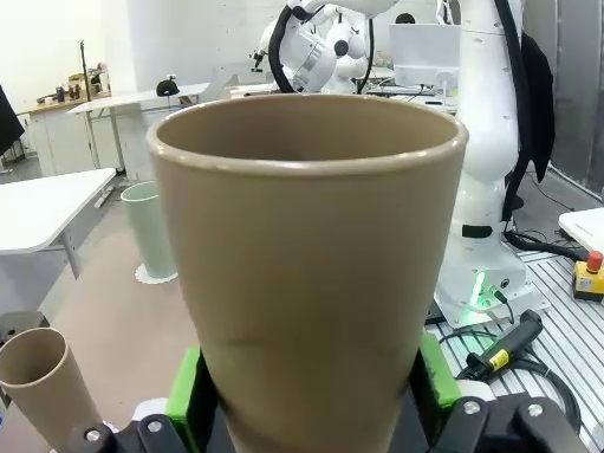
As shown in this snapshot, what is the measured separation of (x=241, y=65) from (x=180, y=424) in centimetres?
429.5

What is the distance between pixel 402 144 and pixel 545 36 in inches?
158.28

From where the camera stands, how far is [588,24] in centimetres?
254.0

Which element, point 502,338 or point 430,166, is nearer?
point 430,166

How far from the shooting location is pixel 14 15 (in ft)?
9.770

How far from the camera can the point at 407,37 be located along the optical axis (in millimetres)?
2163

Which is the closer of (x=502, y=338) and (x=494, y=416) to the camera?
(x=494, y=416)

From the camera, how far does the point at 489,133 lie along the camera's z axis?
63.2cm

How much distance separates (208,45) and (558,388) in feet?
13.412

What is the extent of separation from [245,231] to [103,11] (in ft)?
12.063

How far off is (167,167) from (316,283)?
0.035 meters

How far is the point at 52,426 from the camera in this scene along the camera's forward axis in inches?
12.80

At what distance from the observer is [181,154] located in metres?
0.075

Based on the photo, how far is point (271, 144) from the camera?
132 mm

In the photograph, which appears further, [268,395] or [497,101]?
[497,101]

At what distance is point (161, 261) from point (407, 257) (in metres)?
0.696

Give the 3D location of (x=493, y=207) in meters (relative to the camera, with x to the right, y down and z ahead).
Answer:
(0.364, -0.035, 0.760)

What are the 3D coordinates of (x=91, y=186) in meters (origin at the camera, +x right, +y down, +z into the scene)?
(-0.666, -0.123, 1.241)

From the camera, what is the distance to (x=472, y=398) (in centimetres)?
9.8

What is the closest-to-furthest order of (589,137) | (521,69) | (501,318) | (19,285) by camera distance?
(521,69)
(501,318)
(19,285)
(589,137)

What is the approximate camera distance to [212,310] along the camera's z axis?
91 mm

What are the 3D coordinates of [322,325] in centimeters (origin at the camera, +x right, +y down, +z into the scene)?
(0.4, 2.0, 8.5)

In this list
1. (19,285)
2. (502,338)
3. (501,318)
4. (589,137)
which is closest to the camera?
(502,338)
